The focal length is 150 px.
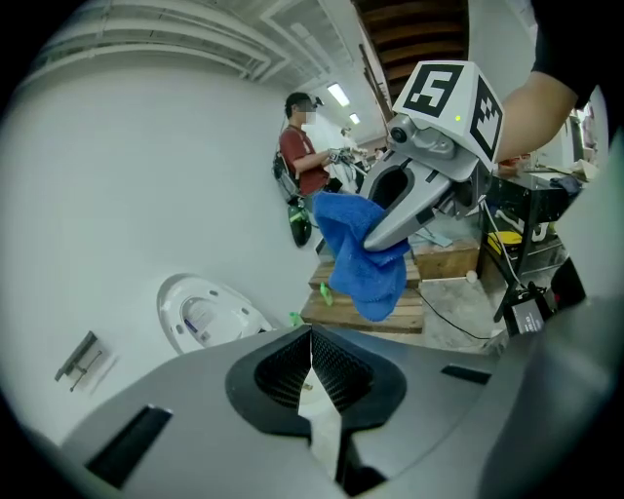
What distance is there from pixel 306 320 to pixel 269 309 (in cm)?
38.1

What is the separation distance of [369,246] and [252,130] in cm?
156.6

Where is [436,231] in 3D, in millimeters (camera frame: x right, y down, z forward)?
(1172, -178, 1142)

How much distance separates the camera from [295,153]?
0.926 meters

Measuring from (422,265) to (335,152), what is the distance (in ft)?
3.755

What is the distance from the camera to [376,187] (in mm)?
149

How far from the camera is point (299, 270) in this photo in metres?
1.413

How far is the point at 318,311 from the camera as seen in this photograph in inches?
49.46

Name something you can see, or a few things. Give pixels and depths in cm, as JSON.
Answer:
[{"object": "cloth", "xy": [361, 260], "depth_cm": 15.6}]

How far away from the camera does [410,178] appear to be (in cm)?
11.3

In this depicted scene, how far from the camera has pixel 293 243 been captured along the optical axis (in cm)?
138.8

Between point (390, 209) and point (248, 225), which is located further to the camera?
point (248, 225)

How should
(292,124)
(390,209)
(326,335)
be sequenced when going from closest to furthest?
(326,335) → (390,209) → (292,124)

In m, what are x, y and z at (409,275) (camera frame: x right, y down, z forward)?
(0.778, 0.198, 1.035)

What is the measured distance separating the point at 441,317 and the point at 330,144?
3088 millimetres

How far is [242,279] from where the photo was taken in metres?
0.913

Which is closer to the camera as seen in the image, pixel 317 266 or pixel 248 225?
pixel 248 225

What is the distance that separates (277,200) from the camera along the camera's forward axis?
127.2 centimetres
